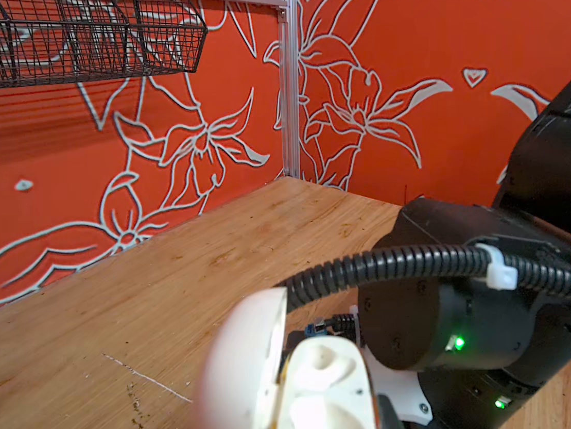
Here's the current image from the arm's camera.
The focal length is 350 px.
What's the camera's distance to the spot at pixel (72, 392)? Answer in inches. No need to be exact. 15
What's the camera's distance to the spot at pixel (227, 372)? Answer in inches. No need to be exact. 3
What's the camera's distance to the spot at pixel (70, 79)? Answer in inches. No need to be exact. 17
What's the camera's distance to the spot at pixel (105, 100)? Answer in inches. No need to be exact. 23
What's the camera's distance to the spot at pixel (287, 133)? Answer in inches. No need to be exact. 37
